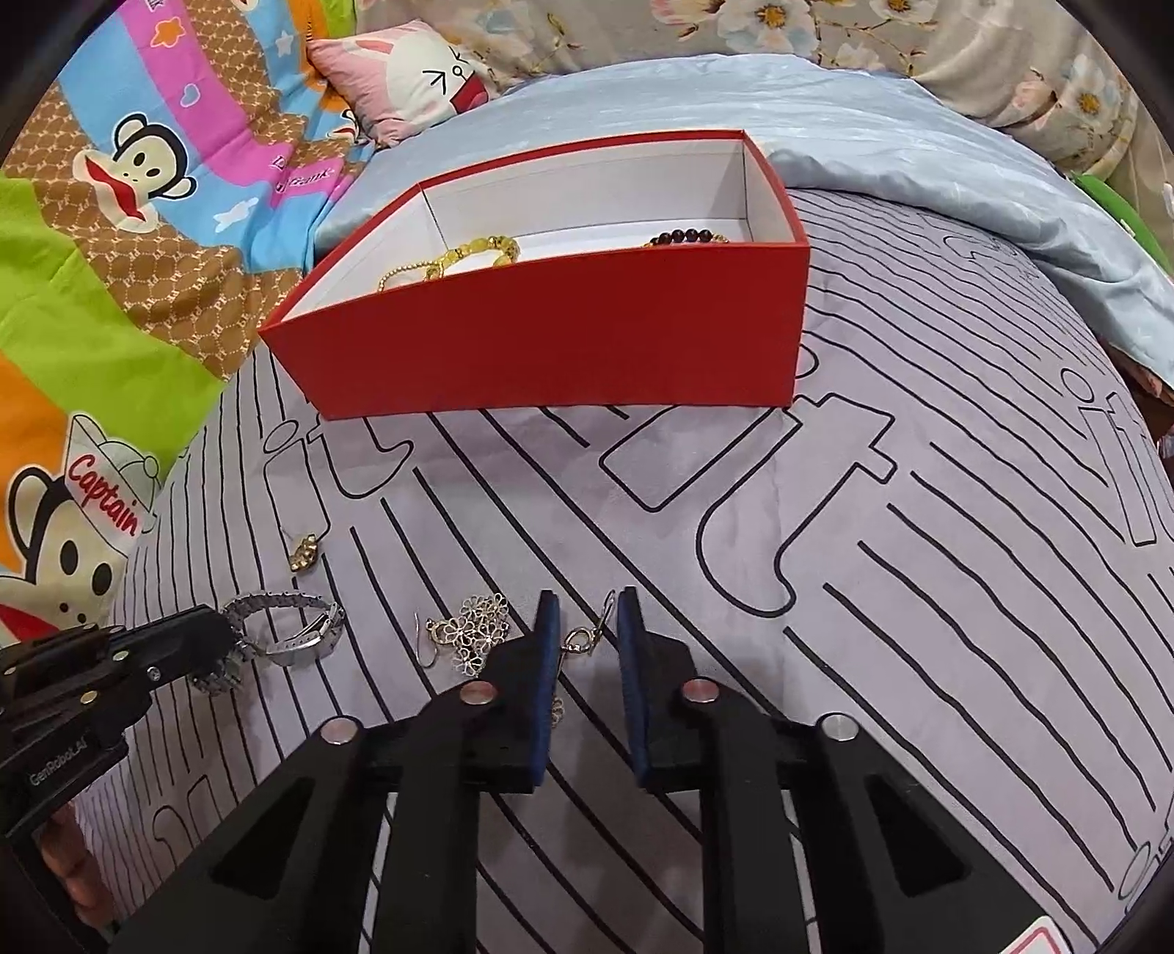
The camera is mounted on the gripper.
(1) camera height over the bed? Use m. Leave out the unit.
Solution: 0.128
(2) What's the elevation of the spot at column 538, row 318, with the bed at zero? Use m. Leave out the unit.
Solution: 0.044
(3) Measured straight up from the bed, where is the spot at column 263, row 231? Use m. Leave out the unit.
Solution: 0.064
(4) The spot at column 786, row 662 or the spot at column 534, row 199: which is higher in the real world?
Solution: spot at column 534, row 199
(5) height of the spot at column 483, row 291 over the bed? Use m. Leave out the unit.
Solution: 0.058
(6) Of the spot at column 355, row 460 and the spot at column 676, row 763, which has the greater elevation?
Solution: spot at column 676, row 763
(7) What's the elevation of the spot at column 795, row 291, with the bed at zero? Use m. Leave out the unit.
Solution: 0.052
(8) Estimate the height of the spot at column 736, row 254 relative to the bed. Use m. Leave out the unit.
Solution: 0.064
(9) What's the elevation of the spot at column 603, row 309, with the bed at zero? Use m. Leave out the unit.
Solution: 0.046
